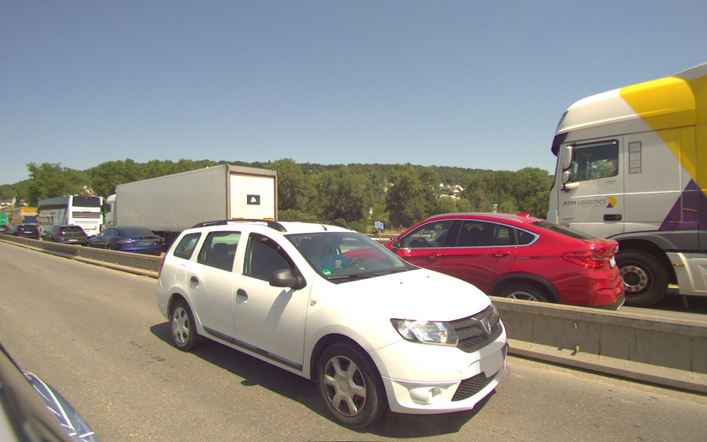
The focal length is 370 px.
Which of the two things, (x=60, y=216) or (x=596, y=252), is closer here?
(x=596, y=252)

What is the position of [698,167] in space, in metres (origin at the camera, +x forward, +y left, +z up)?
(5.81, -5.54, 0.81)

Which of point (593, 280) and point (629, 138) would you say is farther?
point (629, 138)

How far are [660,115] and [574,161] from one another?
4.58 feet

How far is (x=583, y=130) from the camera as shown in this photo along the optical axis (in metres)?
6.89

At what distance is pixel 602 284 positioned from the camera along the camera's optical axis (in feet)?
13.6

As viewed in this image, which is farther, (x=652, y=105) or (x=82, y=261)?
(x=82, y=261)

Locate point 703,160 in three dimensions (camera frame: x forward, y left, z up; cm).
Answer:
(578, -559, 91)

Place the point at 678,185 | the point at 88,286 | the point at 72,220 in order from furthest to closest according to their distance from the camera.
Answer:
the point at 72,220 → the point at 88,286 → the point at 678,185

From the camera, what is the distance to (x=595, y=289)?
13.8 ft

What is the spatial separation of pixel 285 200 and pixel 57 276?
857 centimetres

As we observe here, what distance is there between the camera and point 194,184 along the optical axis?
55.6 ft

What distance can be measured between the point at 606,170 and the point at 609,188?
0.33 metres

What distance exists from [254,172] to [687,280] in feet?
46.0

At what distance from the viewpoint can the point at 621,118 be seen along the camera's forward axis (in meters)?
6.45

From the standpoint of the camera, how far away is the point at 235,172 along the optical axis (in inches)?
592

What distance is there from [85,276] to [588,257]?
12563 millimetres

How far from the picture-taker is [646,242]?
6.30 meters

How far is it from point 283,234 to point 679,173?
639 centimetres

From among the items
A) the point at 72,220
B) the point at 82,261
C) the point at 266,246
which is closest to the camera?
the point at 266,246

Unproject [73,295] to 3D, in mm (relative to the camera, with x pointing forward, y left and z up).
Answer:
(8025, 6003, -1599)

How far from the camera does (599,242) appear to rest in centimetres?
436

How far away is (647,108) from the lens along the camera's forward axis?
244 inches
